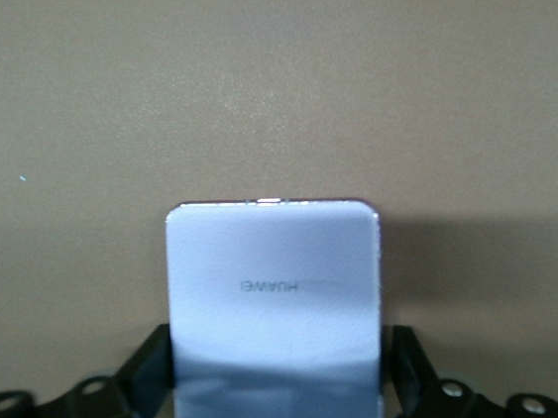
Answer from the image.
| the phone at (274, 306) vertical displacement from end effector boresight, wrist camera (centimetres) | up: 2.7 |
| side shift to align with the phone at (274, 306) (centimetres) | left: 0.3 |
